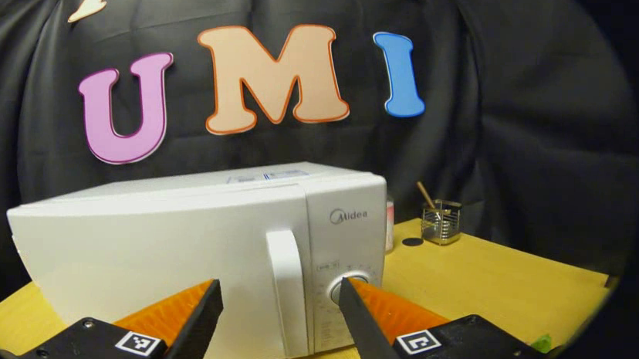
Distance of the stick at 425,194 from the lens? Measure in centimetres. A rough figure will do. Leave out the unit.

54

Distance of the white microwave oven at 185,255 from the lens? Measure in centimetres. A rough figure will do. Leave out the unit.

15

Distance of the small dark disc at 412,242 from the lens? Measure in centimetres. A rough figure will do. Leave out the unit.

54

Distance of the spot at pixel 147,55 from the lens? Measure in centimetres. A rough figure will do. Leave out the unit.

44

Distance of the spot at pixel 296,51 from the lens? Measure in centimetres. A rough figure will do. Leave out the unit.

54

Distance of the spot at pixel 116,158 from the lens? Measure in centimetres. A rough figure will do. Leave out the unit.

47

